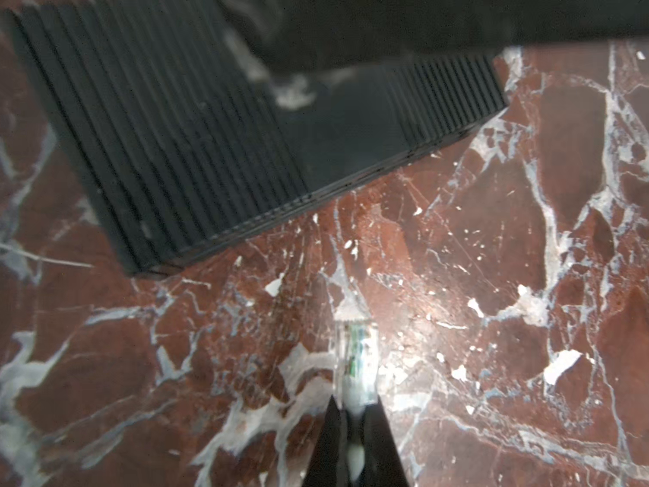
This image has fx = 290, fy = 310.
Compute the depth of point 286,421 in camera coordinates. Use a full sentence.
The z-distance from the camera to point 286,421 is 10.6 cm.
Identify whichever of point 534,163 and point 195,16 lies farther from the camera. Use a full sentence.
Of point 534,163 and point 195,16, the one sitting further away is point 534,163.
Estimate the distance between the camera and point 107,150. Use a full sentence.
As far as I can tell, point 107,150 is 7.8 cm from the camera.
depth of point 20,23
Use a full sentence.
Relative to the camera, point 20,23 sits at a depth of 7.9 cm.
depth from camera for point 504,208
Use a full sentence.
Point 504,208 has a depth from the camera of 13.6 cm.
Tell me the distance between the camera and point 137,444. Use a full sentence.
In camera coordinates, point 137,444 has a depth of 9.7 cm.
